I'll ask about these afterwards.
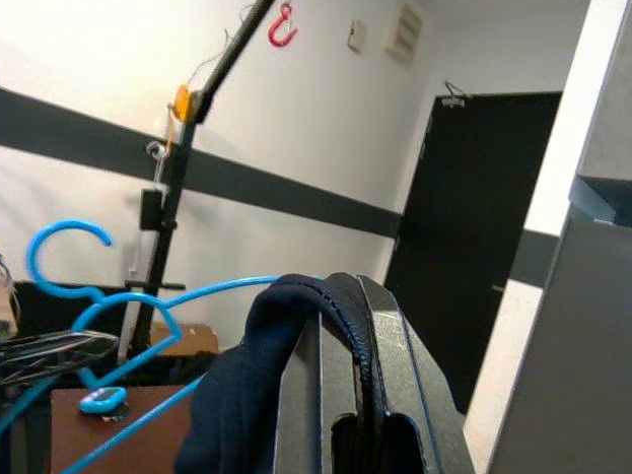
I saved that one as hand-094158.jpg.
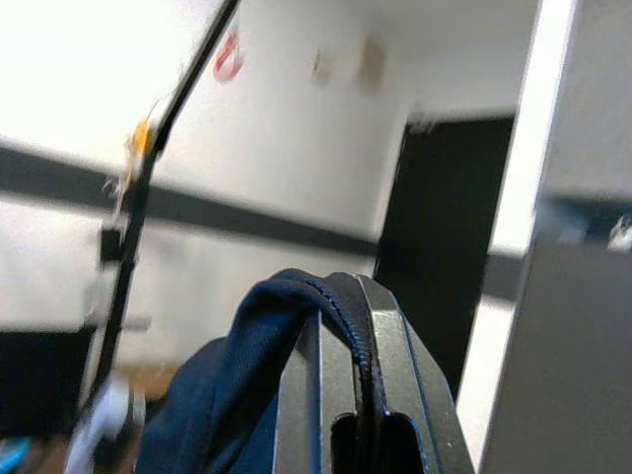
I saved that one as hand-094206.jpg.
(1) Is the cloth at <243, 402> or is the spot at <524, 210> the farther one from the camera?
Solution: The spot at <524, 210>
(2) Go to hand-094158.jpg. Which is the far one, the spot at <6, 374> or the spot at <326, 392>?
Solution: The spot at <6, 374>
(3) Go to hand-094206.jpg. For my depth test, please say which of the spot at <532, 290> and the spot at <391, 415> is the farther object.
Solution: The spot at <532, 290>
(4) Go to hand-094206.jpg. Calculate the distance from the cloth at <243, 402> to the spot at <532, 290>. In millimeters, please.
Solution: 942 millimeters
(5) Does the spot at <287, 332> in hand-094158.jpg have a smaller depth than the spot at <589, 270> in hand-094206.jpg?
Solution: Yes
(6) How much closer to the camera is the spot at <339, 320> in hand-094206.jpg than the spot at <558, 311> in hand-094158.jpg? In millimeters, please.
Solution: 895 millimeters
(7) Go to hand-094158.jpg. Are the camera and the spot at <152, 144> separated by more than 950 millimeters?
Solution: Yes
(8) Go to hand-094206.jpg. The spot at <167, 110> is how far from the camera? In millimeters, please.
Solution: 1119 millimeters
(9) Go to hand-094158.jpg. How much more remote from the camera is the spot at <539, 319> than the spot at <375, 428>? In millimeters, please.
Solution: 933 millimeters
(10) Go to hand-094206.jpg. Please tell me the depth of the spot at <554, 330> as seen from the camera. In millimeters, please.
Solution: 884 millimeters
